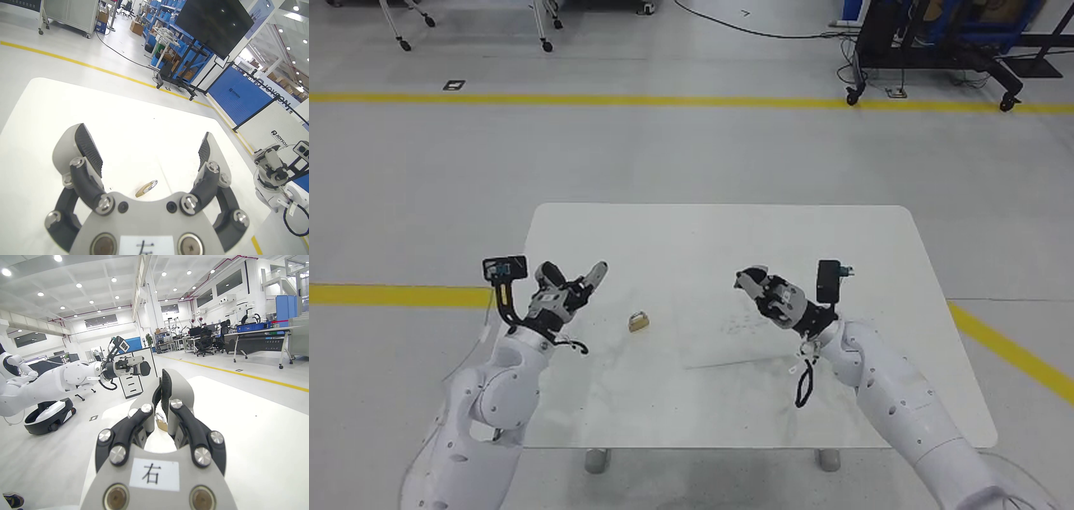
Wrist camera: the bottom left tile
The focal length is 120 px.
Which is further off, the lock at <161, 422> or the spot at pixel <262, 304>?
spot at pixel <262, 304>
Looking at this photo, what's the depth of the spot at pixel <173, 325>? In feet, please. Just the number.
21.4
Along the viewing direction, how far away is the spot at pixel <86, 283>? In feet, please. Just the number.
14.2
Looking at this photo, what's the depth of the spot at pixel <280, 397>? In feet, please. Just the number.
4.7
